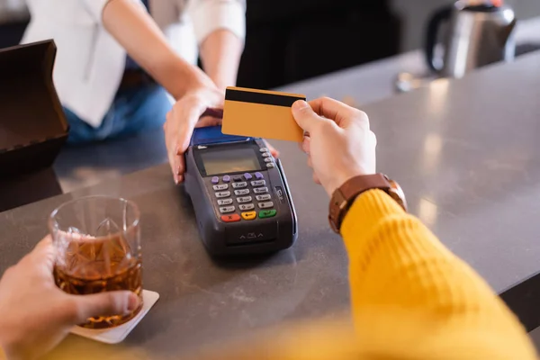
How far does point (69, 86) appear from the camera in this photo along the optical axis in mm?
1298

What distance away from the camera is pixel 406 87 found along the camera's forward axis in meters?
1.74

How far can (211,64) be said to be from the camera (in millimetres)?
1240

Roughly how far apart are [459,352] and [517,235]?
465 mm

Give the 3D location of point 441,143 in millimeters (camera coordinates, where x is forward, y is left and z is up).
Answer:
(1011, -281, 60)

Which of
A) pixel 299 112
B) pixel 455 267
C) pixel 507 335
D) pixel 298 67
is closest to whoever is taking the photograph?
pixel 507 335

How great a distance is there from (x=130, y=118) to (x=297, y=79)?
1.61m

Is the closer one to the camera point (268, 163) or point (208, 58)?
point (268, 163)

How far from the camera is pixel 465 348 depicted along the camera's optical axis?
0.37 m

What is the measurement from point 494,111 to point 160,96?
0.69 meters

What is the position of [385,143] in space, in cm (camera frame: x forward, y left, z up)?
(101, -19, 6)

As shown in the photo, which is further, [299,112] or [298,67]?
[298,67]

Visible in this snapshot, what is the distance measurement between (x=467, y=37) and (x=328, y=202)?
0.92 m

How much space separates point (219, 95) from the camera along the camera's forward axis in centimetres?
98

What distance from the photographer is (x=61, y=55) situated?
51.5 inches

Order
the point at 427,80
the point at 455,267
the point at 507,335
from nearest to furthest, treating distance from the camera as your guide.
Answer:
the point at 507,335 → the point at 455,267 → the point at 427,80

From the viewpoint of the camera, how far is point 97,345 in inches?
23.9

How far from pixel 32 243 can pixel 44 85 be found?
286 mm

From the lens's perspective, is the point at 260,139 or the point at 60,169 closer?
the point at 260,139

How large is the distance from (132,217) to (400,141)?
51 centimetres

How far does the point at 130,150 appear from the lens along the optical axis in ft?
3.90

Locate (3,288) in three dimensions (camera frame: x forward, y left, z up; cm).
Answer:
(63, 27, -11)

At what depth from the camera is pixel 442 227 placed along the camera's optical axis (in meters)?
0.79
